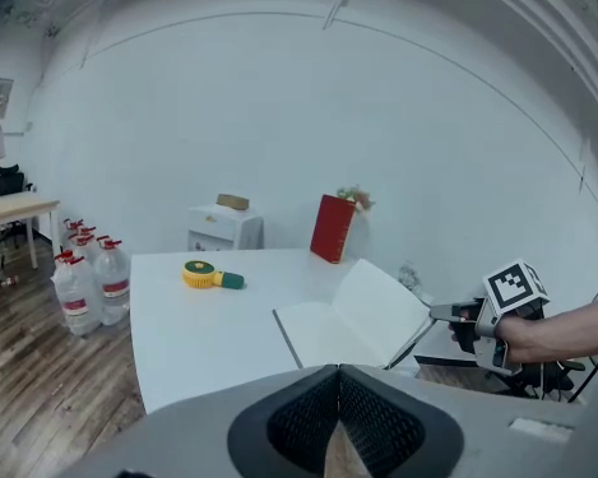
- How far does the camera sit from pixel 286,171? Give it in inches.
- About 43 inches.
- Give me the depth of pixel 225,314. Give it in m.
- About 0.37 meters.
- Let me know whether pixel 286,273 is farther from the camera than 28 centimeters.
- Yes.
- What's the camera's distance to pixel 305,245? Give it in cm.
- About 114 centimeters.
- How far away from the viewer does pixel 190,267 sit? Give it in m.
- About 0.43 meters.
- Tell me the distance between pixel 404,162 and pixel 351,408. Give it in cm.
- About 117 centimeters.
